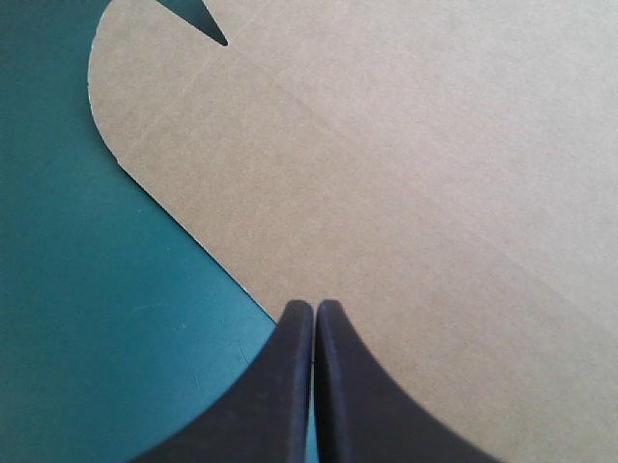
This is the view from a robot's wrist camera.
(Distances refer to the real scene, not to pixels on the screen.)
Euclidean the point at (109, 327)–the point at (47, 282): 1.8 inches.
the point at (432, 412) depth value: 8.9 inches.
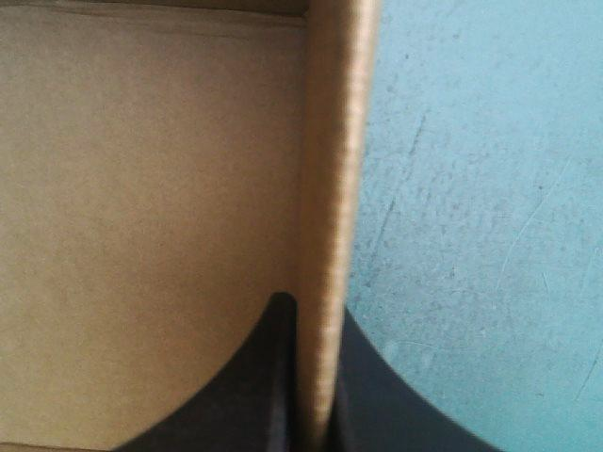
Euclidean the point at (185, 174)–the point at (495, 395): 8.8 inches.
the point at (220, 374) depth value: 3.2 inches.
